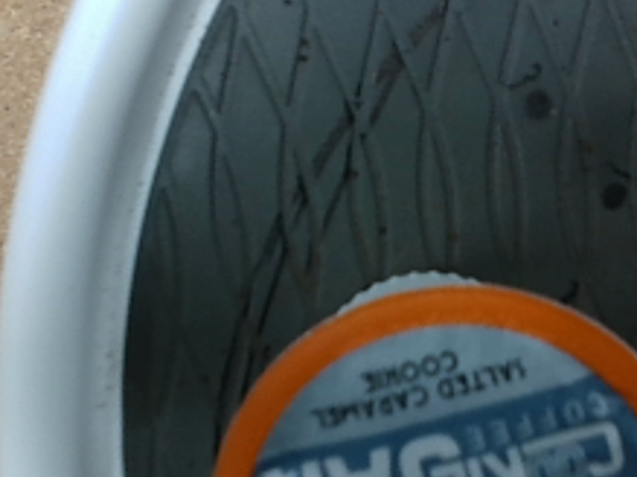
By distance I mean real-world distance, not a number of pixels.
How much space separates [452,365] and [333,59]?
0.056 m

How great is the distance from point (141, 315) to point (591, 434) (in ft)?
0.235

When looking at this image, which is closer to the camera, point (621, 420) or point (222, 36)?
point (621, 420)

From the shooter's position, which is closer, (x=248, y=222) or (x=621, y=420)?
(x=621, y=420)

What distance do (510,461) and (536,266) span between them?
1.89 inches

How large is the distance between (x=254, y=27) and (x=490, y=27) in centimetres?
3.3

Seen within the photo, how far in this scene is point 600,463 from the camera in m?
0.086

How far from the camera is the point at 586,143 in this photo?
12.6 cm

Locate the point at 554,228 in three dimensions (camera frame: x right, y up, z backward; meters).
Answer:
(0.034, 0.001, -0.128)

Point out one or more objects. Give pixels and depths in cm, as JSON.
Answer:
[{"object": "pod", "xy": [466, 449], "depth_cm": 8.6}]

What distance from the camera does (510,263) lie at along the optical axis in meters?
0.129

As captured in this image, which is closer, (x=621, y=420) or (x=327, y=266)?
(x=621, y=420)

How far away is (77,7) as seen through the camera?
11.9cm

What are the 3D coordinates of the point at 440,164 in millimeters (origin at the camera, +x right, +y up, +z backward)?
(18, 11, -128)

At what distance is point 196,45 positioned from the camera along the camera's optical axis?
0.413 feet

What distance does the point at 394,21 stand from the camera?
0.125 m

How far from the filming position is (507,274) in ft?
0.425

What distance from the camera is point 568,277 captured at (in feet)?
0.423
